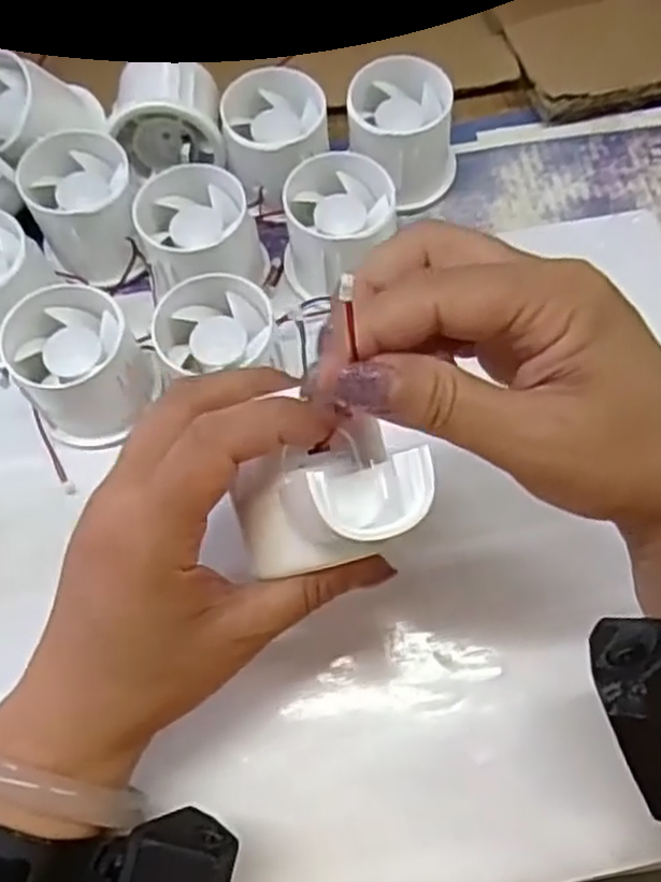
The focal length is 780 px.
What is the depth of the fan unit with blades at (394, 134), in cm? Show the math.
Edge pixels: (402, 55), (403, 213)
Physical size: about 8.0 cm
Size in pixels = sqrt((403 - 402)^2 + (213 - 55)^2) = 158 px
Depth = focal length * physical size / size in pixels = 780 * 8.0 / 158 = 39.5 cm
